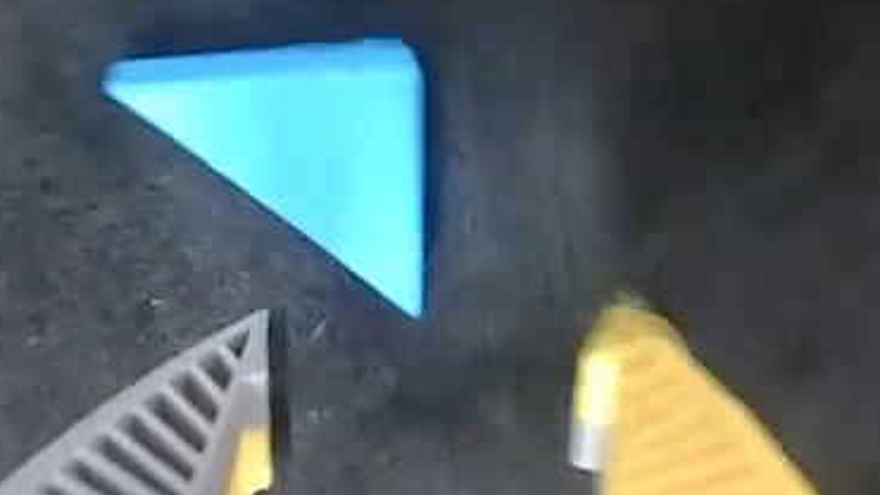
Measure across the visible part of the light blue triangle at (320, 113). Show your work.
Actual span ≈ 2.3 cm
Edge pixels: (257, 201), (376, 38)
Span in the image = √((376 - 257)² + (201 - 38)²) = 202 px
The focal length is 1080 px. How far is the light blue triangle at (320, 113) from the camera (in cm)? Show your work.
Distance from the camera = focal length × actual span / span in the image = 1080 × 2.3 / 202 = 12.3 cm
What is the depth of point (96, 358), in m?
0.146
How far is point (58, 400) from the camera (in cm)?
15.0
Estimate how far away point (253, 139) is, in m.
0.120
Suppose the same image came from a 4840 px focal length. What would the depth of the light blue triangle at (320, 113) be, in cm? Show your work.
Distance from the camera = focal length × actual span / span in the image = 4840 × 2.3 / 202 = 55.1 cm
